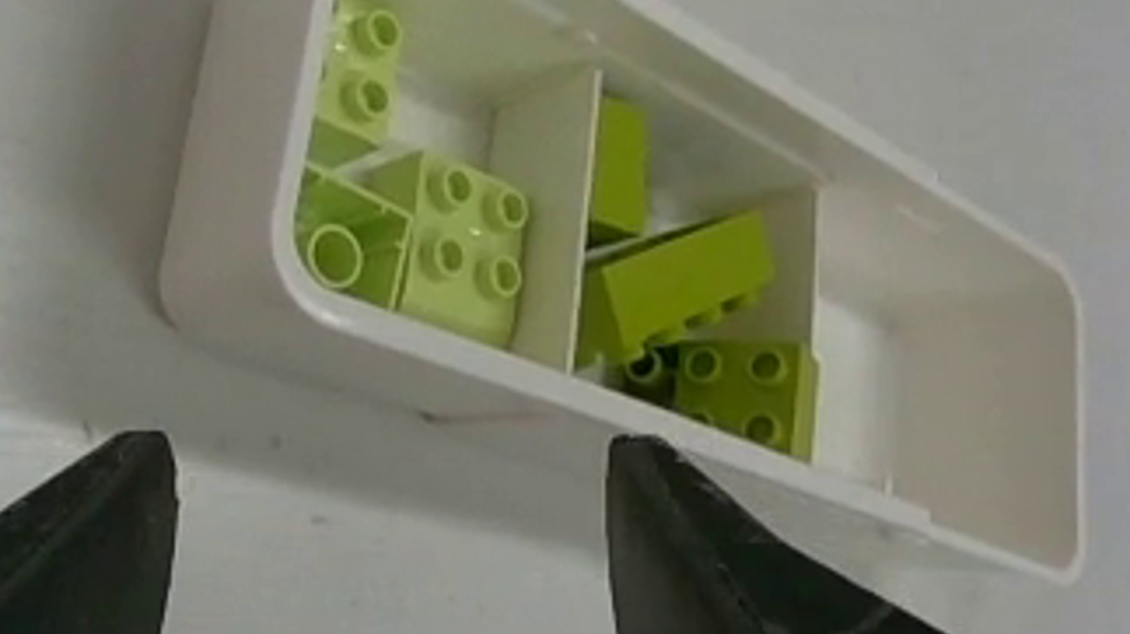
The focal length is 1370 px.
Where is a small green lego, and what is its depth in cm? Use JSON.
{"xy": [753, 390], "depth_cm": 33.7}
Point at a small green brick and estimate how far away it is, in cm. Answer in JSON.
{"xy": [620, 127], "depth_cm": 32.5}
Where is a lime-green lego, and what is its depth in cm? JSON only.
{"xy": [669, 285], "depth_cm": 32.7}
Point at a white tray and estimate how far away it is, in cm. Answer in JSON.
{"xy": [939, 320], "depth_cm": 44.4}
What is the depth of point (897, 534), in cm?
35.2
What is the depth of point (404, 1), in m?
0.299
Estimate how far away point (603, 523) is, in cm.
35.3
